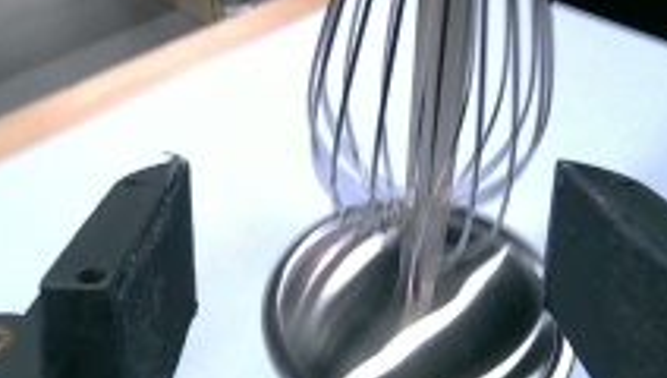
The distance between the lens and pixel <602, 1> is 90.3 cm.
The distance between the lens and pixel <574, 105> is 44.6 cm.
The distance between the lens and pixel <80, 143> is 42.0 cm.
The distance between the lens and pixel <316, 225> is 36.3 cm.
The distance between the lens and pixel <253, 143> is 42.0 cm.
The distance between the lens and pixel <341, 209> is 37.2 cm.
The range from the camera to pixel <108, 14> is 170.8 cm.
